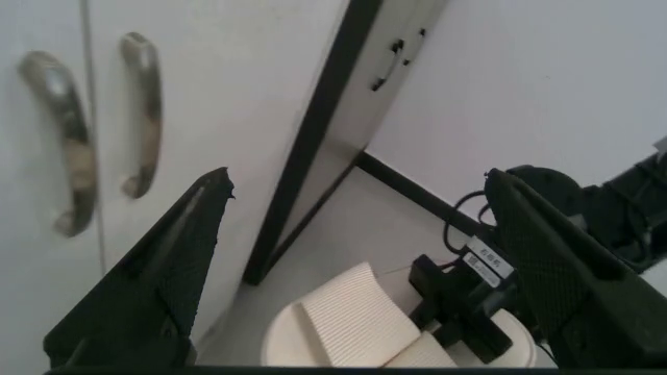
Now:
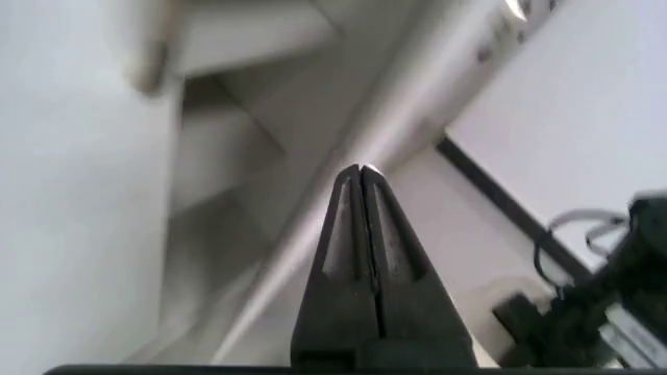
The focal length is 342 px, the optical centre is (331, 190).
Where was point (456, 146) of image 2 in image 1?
[379, 163]
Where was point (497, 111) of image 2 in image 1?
[406, 126]
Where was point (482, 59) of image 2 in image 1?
[377, 89]
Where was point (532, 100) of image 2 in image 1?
[431, 111]
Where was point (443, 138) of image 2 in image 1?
[366, 158]
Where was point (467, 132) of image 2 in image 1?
[385, 149]
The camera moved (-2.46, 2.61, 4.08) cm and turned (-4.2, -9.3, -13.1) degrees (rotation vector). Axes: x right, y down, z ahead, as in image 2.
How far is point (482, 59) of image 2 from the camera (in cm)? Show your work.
Same point in image 1: (377, 89)
Lens distortion: small
With the camera's turn undone = (377, 89) rotated by (4.2, 9.3, 13.1) degrees = (463, 77)
Shift in x = 463 - 482 = -19 px
Pixels from centre = 463 - 331 = 132 px
Depth = (focal length * move right - pixels from centre * move ahead) / shift = (342 * (-2.46) - 132 * 4.08) / (-19) = (-841.32 - 538.56) / (-19) = -1379.88 / (-19) = 72.6 cm
